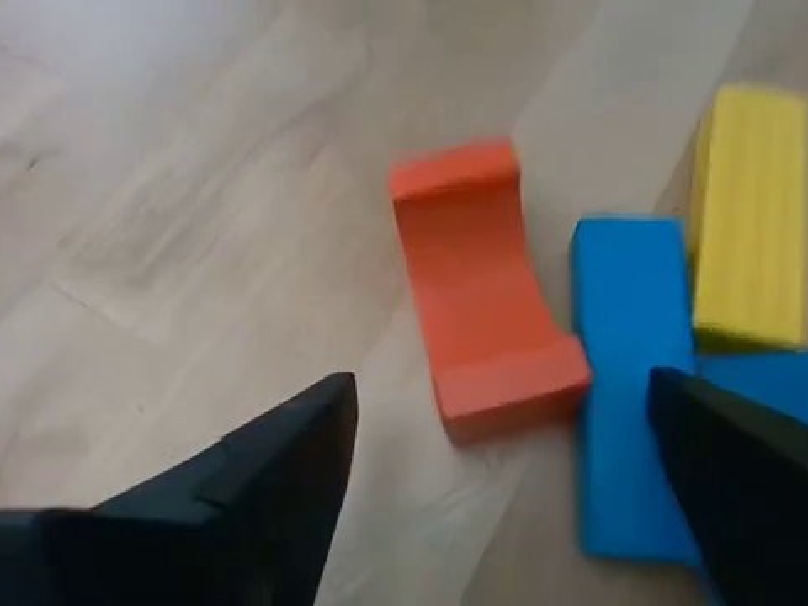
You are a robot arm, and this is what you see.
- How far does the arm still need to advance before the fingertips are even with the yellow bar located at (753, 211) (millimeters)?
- Roughly 36 mm
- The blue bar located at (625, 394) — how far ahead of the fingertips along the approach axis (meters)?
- Roughly 0.006 m
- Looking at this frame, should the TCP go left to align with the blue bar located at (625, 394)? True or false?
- False
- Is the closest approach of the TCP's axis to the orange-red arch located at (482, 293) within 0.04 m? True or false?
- True
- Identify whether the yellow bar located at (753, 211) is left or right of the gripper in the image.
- Right
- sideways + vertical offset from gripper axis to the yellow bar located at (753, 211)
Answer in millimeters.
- 64 mm right; 33 mm up
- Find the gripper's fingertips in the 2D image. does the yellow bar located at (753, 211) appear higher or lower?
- Higher
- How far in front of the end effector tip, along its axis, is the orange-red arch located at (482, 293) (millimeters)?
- Roughly 23 mm
